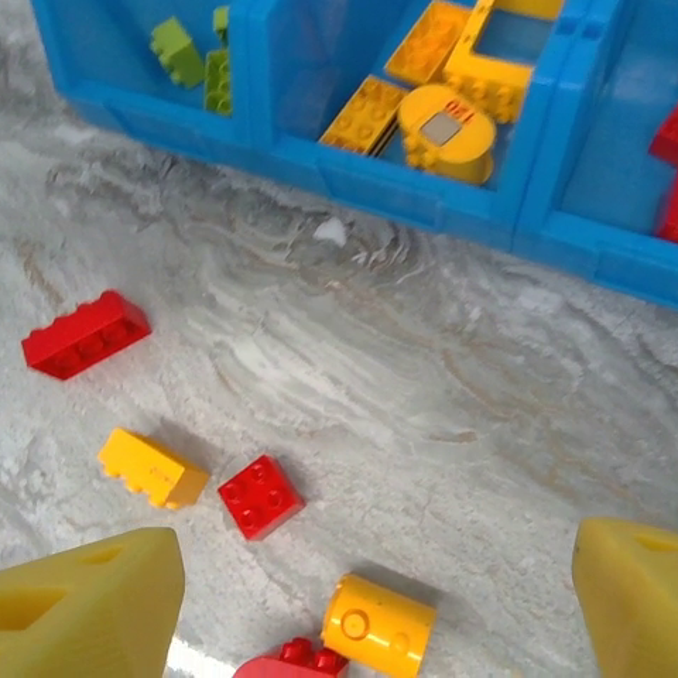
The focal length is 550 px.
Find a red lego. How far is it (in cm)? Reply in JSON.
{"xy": [103, 325], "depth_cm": 31.3}
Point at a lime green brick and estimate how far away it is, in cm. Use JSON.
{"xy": [173, 45], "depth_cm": 37.6}
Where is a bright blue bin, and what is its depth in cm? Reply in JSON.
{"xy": [558, 184], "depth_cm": 26.0}
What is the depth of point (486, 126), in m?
0.31
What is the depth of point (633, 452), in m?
0.28
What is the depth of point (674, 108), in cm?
33.5
